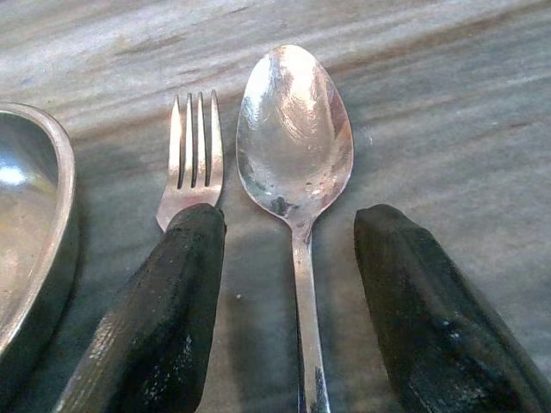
depth at the spoon seen at 295,137: 128 mm
estimated 3D distance, pixel 414,77 to the spoon seen at 295,137: 51 mm
depth reading for pixel 414,77: 130 mm
camera distance pixel 13,169 minus pixel 201,234: 53 mm
pixel 446,211 or pixel 170,172 in front: pixel 446,211
larger camera distance pixel 68,38 or pixel 193,63: pixel 68,38
est. distance pixel 68,38 to pixel 193,63: 113 mm
